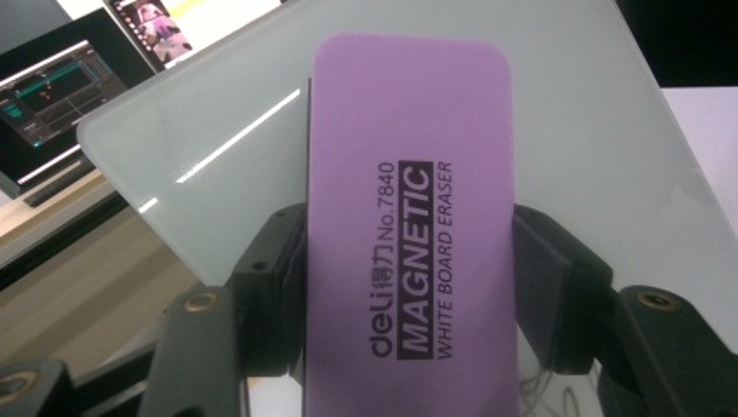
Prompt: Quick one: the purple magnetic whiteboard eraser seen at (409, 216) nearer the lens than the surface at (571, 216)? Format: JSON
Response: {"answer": true}

